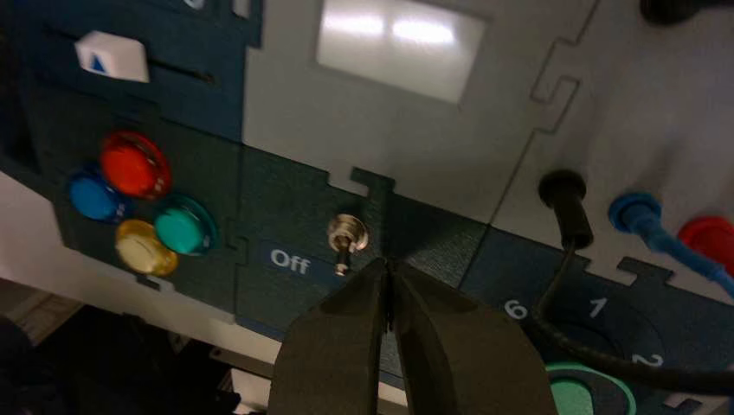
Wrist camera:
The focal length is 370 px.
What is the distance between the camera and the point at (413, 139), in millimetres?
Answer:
127
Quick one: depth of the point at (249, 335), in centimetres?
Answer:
34.6
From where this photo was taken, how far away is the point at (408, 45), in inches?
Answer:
4.5
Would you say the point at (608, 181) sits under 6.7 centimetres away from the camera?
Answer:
no
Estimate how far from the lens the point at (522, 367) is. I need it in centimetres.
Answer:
7.0
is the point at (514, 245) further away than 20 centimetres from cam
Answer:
no
